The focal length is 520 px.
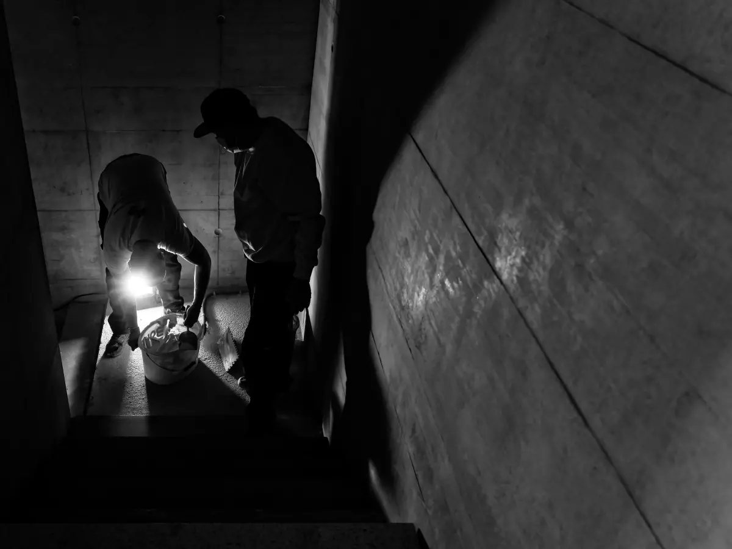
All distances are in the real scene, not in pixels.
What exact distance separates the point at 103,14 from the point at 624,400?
407cm

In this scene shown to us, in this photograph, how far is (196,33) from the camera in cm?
381

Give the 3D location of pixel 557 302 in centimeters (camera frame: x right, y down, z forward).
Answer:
(36, 5, 97)

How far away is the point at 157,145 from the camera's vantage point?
4.26m

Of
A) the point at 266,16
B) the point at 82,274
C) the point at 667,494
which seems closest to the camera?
the point at 667,494

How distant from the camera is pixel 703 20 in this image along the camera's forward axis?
69 cm

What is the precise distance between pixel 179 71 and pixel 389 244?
2778 mm

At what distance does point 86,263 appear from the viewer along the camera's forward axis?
187 inches

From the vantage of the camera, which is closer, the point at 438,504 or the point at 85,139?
the point at 438,504

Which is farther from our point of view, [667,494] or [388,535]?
[388,535]

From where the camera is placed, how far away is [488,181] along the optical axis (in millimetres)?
1251

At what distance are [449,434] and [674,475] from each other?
0.80m

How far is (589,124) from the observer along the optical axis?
905mm

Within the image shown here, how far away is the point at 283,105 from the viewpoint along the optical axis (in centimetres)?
426

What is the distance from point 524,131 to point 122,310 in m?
3.99

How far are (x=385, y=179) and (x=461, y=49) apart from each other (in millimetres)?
774

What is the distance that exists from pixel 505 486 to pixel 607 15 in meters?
0.95

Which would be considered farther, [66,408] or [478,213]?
[66,408]

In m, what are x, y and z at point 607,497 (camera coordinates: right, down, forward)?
(0.39, 0.36, 0.85)

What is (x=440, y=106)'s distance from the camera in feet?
5.18

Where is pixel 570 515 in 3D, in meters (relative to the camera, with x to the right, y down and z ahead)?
(0.37, 0.43, 0.94)

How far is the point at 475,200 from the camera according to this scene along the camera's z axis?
131 centimetres

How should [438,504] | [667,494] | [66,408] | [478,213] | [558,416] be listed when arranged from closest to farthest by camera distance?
[667,494], [558,416], [478,213], [438,504], [66,408]
